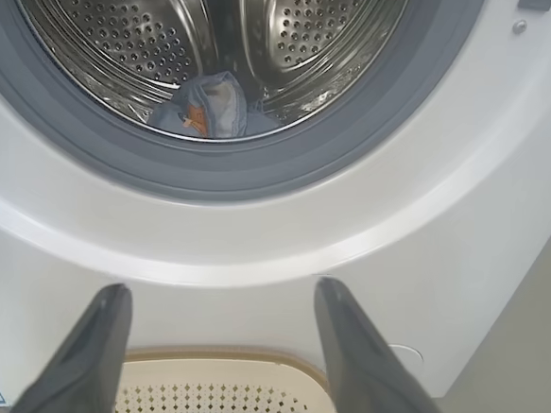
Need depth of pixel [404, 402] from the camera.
Its depth is about 7.0 cm.
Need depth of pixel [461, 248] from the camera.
Its depth is about 40.4 cm.
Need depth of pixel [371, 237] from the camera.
Its depth is about 39.0 cm.
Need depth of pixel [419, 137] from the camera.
Its depth is about 35.3 cm.
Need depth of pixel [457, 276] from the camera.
Its depth is about 42.5 cm.
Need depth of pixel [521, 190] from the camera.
Its depth is about 37.2 cm.
